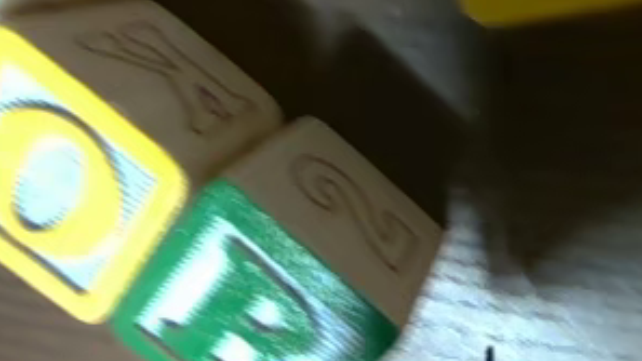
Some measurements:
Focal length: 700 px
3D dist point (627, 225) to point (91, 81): 8 centimeters
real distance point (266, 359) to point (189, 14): 6 centimeters
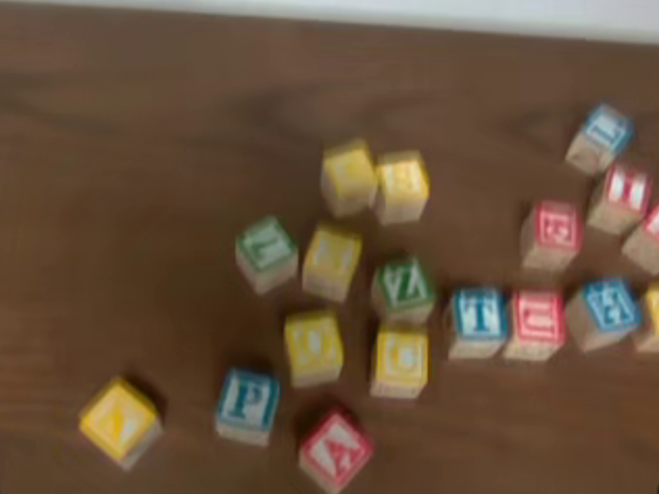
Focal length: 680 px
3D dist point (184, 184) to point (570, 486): 31 centimeters
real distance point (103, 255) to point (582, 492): 33 centimeters
